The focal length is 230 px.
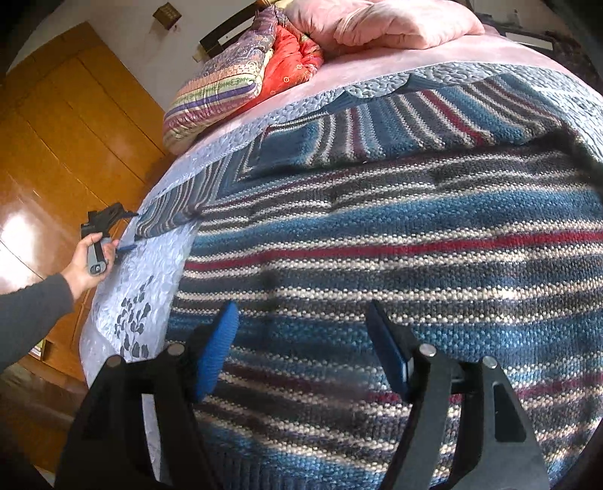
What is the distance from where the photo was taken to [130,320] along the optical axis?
31.6 centimetres

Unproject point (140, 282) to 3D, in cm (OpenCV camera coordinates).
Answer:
(-32.0, 6.9, 36.8)

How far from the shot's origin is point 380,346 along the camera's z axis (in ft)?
0.29

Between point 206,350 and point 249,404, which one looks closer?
point 206,350

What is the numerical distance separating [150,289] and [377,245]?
1.197 ft

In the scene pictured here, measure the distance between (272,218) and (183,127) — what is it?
766 mm

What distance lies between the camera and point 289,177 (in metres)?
0.28

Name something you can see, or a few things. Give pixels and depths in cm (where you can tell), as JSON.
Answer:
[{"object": "striped knit sweater", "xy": [377, 234], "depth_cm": 17.9}, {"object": "pink blanket", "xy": [377, 22]}]

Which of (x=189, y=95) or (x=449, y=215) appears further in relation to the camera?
(x=189, y=95)

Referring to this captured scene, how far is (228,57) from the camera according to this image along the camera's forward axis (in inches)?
22.44

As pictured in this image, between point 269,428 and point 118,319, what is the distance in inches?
16.68

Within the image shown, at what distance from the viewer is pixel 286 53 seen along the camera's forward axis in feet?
2.07

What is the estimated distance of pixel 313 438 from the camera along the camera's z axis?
107 millimetres

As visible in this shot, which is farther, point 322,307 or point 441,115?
point 441,115

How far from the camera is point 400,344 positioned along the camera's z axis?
0.08 m

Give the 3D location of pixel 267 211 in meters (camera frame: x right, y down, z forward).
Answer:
(-0.042, -0.042, 0.264)

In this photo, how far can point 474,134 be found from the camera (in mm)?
158

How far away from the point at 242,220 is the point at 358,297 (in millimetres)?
182
